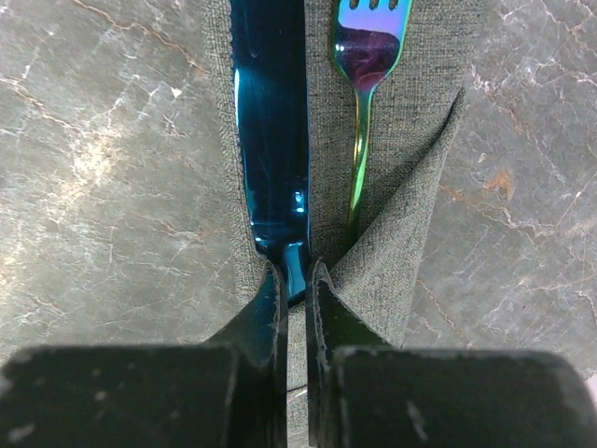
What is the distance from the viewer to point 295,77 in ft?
0.343

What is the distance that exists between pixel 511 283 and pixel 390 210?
0.425ft

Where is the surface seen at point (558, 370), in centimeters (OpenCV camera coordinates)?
(2.1, 1.2, 3.2)

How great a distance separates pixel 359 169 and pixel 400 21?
5.0 centimetres

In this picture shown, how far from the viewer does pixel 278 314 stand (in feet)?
0.314

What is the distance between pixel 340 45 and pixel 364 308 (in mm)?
109

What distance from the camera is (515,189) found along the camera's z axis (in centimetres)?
19.8

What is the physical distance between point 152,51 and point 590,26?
0.553 feet

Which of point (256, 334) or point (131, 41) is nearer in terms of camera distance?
point (256, 334)

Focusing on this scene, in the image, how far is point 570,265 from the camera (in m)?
0.244

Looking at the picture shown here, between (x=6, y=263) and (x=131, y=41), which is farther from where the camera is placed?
(x=6, y=263)

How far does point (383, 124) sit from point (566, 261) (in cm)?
17.5

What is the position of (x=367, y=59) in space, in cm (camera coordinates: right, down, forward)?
(2.2, -5.2, 12.7)

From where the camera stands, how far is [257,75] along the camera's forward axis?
0.336 ft

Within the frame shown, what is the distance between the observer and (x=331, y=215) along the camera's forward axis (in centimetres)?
15.8

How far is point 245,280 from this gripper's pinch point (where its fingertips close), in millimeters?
38

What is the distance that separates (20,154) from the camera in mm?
132

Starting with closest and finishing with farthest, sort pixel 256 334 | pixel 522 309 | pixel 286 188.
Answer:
pixel 256 334, pixel 286 188, pixel 522 309

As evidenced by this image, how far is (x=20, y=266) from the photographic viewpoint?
15.3 centimetres

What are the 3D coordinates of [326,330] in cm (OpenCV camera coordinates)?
(0.6, 2.2, 8.4)

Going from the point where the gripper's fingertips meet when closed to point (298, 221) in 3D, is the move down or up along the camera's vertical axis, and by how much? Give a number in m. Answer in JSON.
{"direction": "up", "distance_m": 0.018}

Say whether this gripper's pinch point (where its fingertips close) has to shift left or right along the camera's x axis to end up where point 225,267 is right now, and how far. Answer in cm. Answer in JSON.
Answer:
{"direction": "left", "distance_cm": 3.3}

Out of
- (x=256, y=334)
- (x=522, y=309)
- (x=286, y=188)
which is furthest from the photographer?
(x=522, y=309)

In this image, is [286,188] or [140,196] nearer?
[286,188]

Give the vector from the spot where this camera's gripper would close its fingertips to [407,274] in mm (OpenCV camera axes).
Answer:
(48, 5, 29)

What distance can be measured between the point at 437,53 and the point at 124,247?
13.6cm

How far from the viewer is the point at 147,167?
0.146 meters
